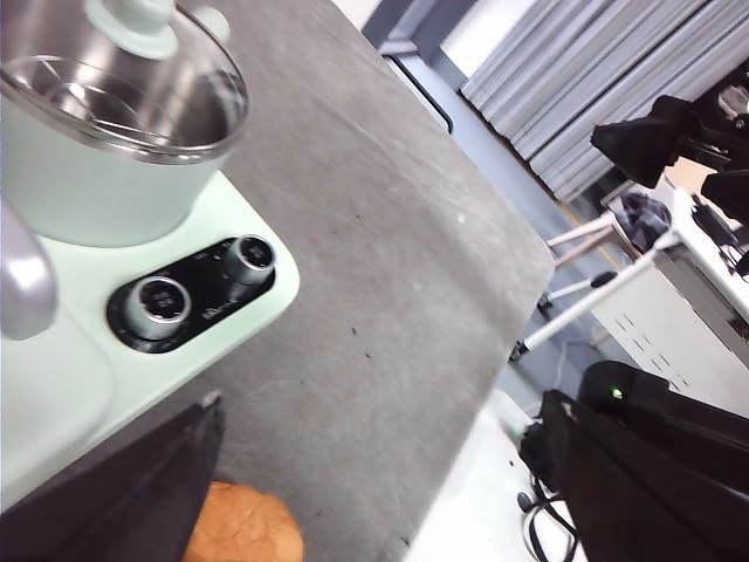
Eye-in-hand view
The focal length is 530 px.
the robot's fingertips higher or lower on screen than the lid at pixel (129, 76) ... lower
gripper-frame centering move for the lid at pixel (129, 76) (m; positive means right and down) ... (-0.172, -0.074)
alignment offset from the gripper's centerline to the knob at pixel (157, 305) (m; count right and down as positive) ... (-0.133, 0.051)
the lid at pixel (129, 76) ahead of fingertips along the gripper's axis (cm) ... 27.9
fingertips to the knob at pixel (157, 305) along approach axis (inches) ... 7.2
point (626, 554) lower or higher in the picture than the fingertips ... lower
